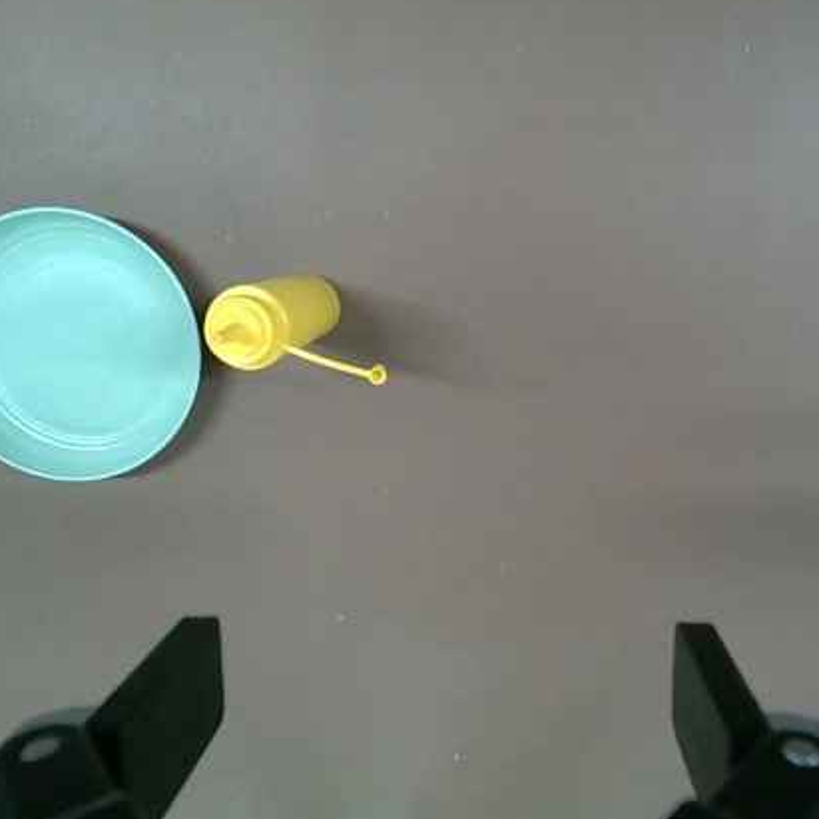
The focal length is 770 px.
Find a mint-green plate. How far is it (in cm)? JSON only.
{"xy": [58, 323], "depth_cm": 56.6}
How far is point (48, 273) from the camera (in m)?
0.559
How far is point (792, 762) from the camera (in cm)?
10.2
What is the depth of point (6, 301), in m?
0.562
